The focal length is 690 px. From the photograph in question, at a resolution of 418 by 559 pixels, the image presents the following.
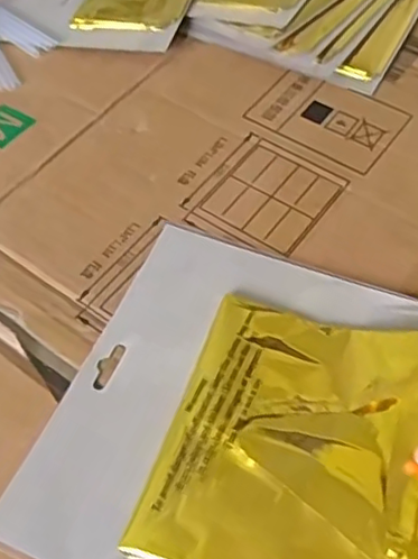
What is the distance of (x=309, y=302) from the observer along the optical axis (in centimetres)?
36.8

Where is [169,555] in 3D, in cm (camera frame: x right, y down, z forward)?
(-1.7, 11.5, 28.2)

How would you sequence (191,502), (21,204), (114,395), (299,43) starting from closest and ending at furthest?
1. (191,502)
2. (114,395)
3. (21,204)
4. (299,43)

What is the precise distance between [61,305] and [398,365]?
17.6 cm

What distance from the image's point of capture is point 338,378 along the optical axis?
13.07 inches

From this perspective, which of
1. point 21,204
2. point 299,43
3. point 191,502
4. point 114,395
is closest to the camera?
point 191,502

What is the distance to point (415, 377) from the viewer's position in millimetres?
322

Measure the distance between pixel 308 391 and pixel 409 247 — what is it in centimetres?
11.7

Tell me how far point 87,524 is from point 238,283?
0.149m

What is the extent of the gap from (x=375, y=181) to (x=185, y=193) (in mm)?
116

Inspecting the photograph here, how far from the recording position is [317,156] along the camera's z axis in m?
0.436

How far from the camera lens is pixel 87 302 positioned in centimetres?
37.1

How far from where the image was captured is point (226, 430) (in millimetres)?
312

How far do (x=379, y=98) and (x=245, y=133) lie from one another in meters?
0.095

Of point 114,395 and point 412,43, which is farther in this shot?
point 412,43

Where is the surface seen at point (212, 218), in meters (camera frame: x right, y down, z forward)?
(0.001, -0.036, 0.406)

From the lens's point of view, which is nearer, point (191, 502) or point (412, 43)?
point (191, 502)

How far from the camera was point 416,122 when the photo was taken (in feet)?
1.491

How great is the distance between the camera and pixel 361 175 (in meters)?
0.427

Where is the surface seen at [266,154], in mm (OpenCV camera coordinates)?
(35, -78, 437)

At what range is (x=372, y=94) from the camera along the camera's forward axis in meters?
0.471

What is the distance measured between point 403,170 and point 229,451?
0.220m

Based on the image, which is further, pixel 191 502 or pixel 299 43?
pixel 299 43
